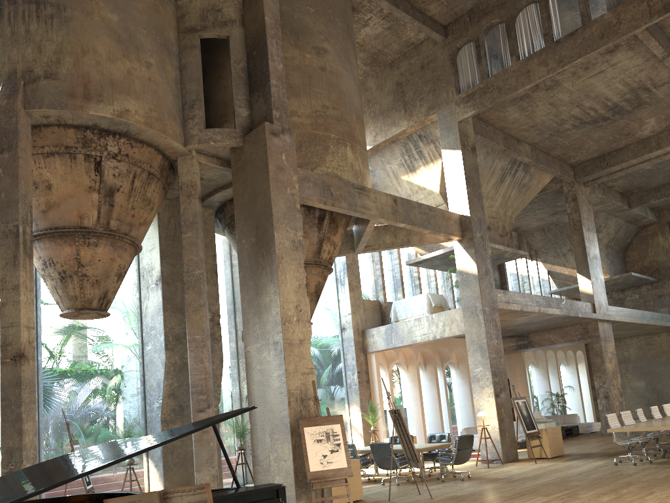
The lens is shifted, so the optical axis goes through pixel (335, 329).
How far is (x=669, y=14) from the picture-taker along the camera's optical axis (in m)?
11.5

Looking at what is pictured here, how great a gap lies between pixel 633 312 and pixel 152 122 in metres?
19.4

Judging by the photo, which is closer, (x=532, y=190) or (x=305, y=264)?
(x=305, y=264)

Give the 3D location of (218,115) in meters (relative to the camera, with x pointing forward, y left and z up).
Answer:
(12.19, 2.48, 4.53)

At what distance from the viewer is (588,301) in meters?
19.7

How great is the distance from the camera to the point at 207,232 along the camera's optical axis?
41.5 feet

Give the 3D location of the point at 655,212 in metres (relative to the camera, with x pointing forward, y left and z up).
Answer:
(26.30, -14.68, 5.34)

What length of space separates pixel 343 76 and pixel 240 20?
9.82ft

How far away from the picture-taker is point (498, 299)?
50.5 ft

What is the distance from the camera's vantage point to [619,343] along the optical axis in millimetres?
27658

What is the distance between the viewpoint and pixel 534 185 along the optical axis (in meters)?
20.0

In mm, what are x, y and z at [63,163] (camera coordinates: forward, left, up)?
(9015, 4262, 2599)

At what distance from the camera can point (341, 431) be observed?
346 inches

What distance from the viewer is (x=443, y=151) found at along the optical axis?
15.4 m

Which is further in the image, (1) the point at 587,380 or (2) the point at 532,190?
(1) the point at 587,380

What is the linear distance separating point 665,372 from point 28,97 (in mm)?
26933

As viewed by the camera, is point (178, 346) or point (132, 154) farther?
point (178, 346)

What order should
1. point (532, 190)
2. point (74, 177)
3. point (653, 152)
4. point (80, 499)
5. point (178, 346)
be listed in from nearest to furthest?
point (80, 499), point (74, 177), point (178, 346), point (653, 152), point (532, 190)

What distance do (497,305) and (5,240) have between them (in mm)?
11172

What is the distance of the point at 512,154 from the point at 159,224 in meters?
11.1

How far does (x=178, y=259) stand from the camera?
12052 mm

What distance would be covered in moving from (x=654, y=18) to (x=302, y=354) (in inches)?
392

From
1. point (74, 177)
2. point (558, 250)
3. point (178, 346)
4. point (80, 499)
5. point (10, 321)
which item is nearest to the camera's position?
point (80, 499)
